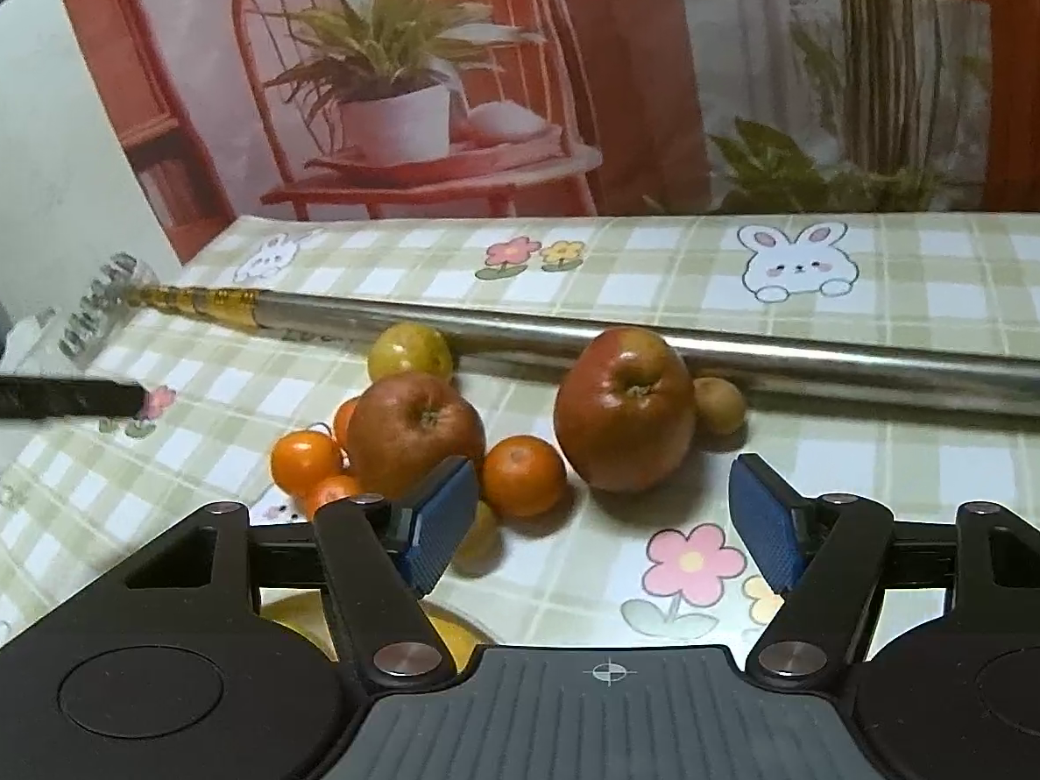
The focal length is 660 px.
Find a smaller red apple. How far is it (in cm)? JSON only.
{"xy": [413, 433], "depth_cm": 27.8}
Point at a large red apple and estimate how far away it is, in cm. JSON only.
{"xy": [624, 421], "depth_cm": 26.5}
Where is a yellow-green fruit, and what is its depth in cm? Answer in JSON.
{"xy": [411, 352], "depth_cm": 35.1}
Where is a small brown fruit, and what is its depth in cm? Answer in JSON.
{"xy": [719, 402], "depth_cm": 30.5}
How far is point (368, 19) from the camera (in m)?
0.632
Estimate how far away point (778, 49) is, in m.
0.574
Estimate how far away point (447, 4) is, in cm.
60.7
